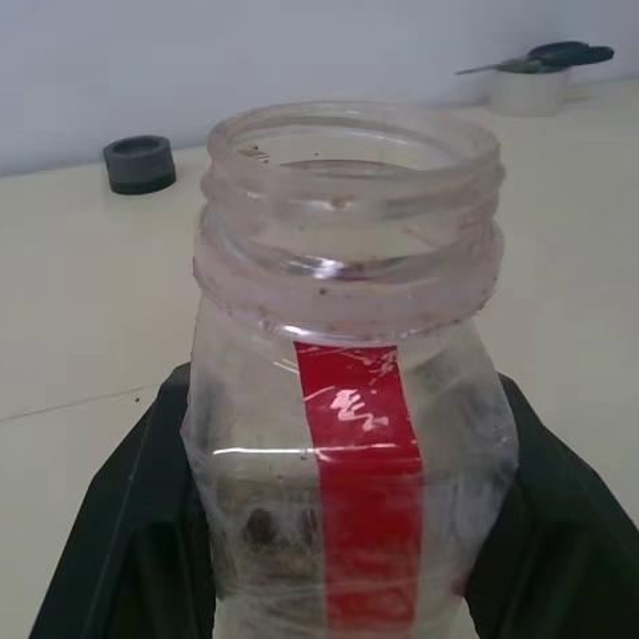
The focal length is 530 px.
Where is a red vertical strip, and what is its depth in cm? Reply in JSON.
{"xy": [357, 416], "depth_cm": 6.2}
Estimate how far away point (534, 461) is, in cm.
6.6
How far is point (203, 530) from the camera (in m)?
0.06
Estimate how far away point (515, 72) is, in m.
0.57
